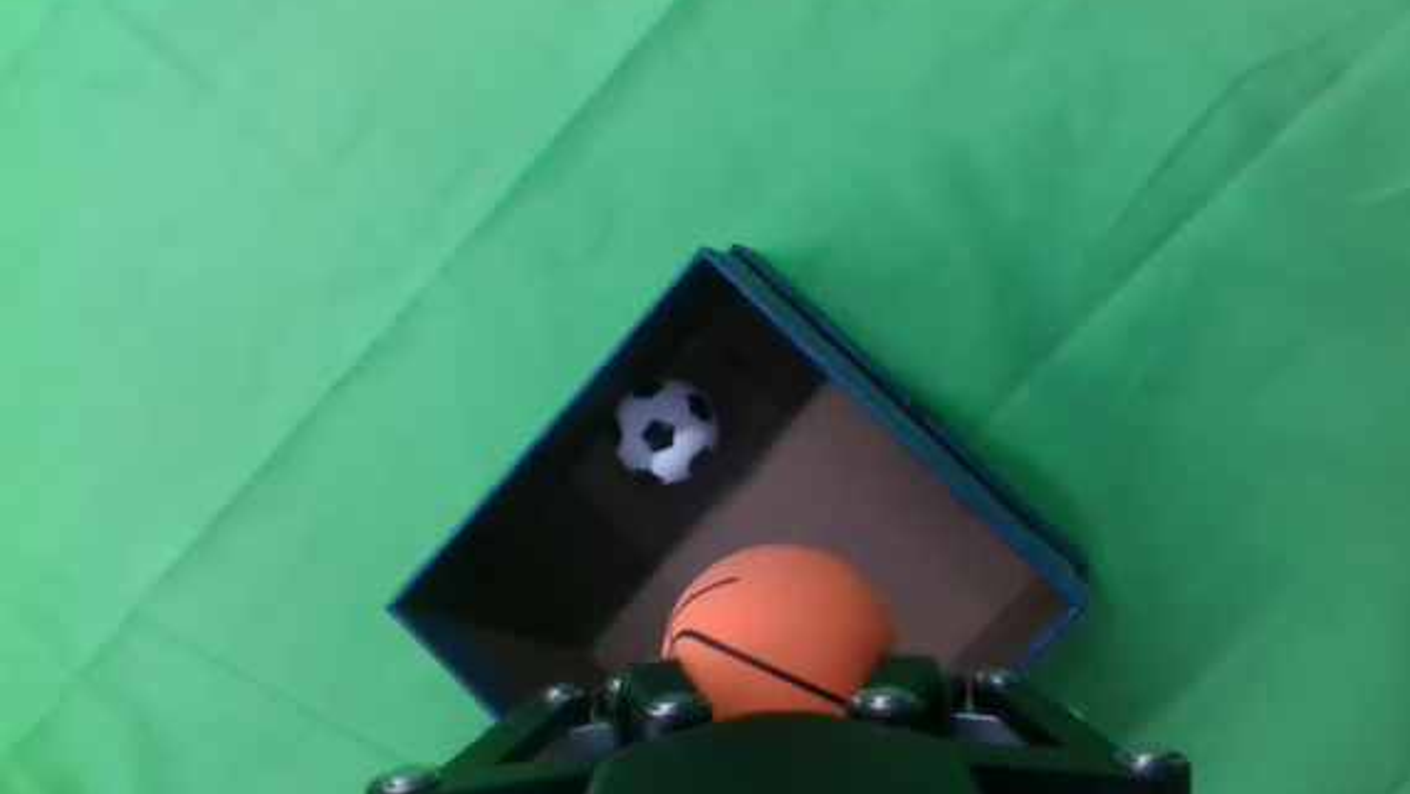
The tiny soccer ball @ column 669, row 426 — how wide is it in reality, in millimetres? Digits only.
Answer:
32
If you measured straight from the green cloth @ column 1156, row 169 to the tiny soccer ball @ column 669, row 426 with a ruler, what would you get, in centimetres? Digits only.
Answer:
18.1
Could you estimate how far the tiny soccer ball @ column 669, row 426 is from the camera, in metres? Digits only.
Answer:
0.362
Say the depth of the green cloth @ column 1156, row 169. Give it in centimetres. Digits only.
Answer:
36.9
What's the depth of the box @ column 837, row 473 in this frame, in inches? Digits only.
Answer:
15.1
